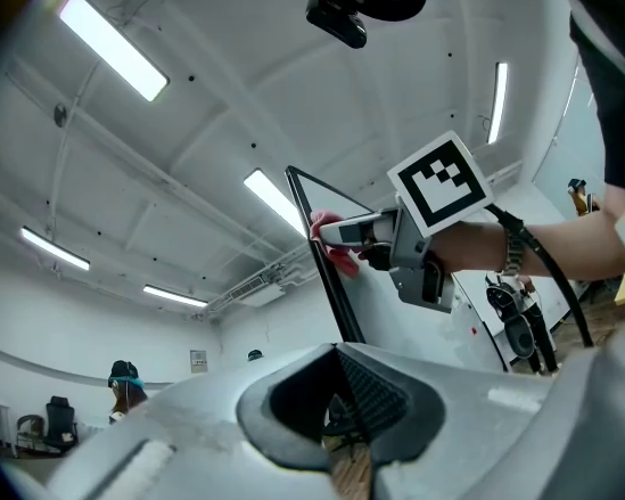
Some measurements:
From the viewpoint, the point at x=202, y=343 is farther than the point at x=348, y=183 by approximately 0.85 m.
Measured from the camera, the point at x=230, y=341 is 3.84 m away.
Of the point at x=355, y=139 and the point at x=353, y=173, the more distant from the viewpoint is the point at x=353, y=173.
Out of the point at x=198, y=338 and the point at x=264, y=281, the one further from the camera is the point at x=198, y=338.
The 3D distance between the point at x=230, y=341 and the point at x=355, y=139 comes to 4.95 m.
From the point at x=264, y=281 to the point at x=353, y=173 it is 2.40 m.
